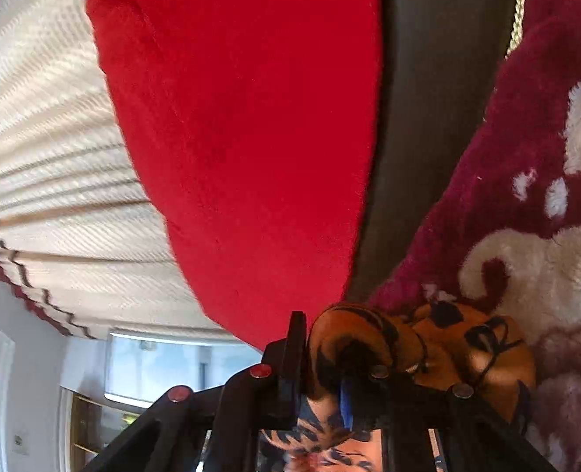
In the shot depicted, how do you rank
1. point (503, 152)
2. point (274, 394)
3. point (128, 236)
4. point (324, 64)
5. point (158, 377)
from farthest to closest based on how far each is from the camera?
1. point (158, 377)
2. point (128, 236)
3. point (324, 64)
4. point (503, 152)
5. point (274, 394)

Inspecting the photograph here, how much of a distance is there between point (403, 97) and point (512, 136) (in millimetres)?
88

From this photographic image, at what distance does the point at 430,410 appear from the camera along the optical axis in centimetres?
5.8

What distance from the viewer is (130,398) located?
49.33 inches

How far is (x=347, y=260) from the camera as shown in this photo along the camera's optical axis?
333 mm

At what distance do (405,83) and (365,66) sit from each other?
0.032 meters

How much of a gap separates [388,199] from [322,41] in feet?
0.504

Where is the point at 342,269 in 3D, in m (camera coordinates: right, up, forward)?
(0.069, -0.045, 0.353)

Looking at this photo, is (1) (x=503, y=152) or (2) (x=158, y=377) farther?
(2) (x=158, y=377)

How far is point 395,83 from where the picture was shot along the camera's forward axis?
16.4 cm

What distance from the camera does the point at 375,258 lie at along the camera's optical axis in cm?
30.7

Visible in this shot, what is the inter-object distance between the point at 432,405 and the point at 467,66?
0.647ft

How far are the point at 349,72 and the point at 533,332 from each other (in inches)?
8.02

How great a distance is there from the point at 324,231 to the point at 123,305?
4.347 ft

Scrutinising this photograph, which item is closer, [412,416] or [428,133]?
[412,416]

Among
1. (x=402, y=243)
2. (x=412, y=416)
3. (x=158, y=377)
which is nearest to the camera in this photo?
(x=412, y=416)

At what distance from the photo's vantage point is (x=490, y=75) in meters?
0.122

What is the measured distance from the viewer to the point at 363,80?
6.78 inches

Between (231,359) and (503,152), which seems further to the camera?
(231,359)

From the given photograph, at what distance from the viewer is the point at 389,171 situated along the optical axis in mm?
220

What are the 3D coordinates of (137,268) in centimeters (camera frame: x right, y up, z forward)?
(-65.5, -13.5, 101.1)

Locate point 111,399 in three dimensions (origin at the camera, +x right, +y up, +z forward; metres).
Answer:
(-1.207, -1.057, 1.223)

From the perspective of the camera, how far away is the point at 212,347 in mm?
1436
